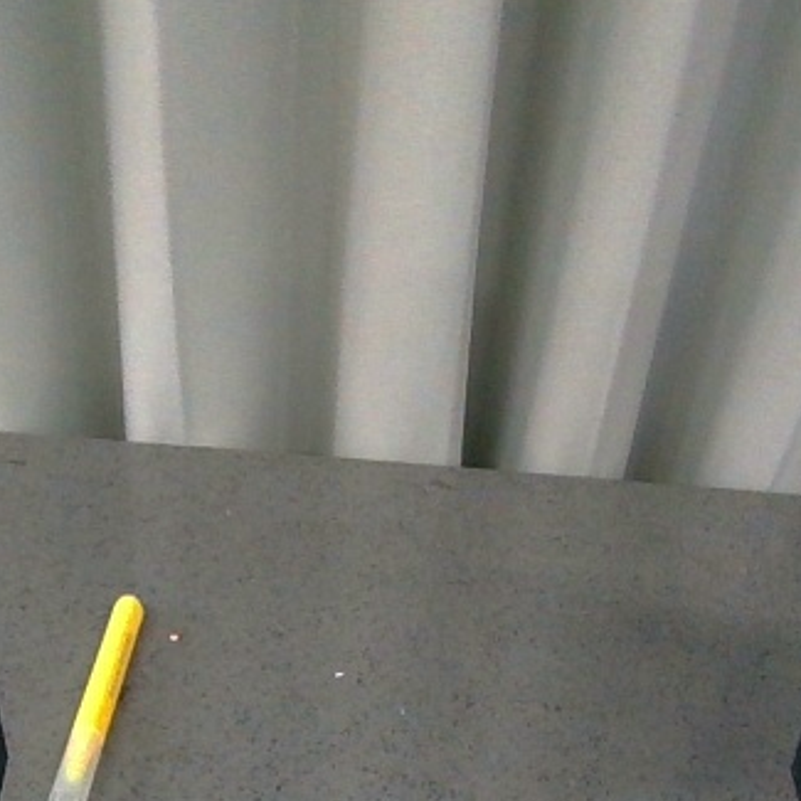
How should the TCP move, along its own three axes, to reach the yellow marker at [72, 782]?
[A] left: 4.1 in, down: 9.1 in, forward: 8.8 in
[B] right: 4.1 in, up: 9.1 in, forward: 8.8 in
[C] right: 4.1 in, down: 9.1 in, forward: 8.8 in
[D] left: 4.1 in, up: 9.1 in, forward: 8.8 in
[A] left: 4.1 in, down: 9.1 in, forward: 8.8 in
